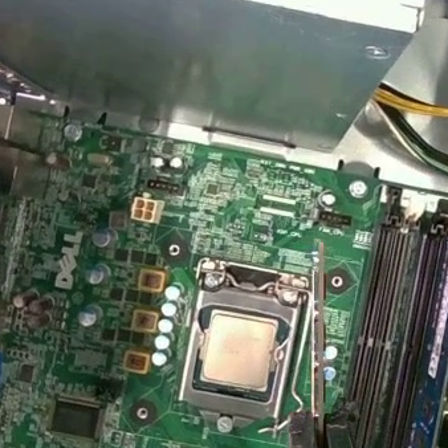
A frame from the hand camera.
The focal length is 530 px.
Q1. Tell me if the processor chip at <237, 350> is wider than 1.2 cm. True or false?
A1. true

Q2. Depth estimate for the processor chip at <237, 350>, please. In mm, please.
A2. I'd estimate 232 mm.

